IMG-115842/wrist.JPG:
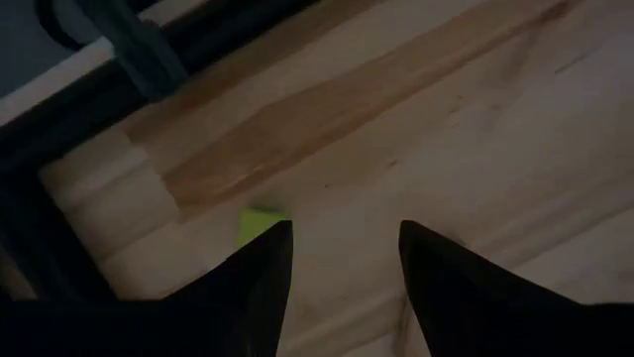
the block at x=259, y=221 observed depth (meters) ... 0.179
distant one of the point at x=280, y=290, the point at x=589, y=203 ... point at x=589, y=203
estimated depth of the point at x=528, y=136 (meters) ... 0.177
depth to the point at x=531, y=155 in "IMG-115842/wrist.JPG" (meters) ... 0.178
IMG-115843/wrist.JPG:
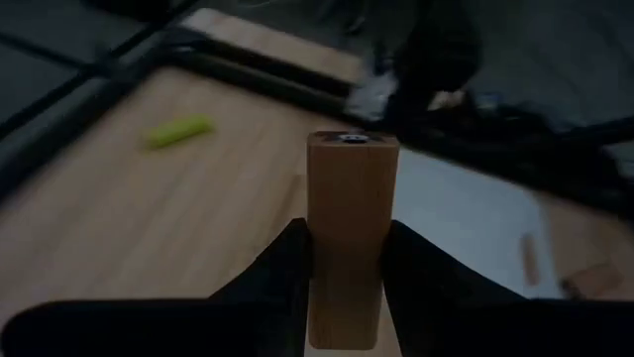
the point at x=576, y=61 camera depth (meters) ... 2.649
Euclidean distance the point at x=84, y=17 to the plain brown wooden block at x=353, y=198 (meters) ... 2.541
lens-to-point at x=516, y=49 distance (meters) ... 2.599
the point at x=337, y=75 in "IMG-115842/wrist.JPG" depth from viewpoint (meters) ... 0.176
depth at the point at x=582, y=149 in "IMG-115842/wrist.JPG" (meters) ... 0.177
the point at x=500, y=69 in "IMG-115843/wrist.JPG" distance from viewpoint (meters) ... 2.329
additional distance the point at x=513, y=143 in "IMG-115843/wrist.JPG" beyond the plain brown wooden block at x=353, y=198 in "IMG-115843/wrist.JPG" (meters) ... 0.367
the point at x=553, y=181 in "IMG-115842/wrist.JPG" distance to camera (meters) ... 0.179
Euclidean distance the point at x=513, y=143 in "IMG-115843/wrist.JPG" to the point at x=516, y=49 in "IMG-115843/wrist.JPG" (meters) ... 2.727
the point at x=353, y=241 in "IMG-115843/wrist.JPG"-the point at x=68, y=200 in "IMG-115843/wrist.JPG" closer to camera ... point at x=353, y=241 in "IMG-115843/wrist.JPG"
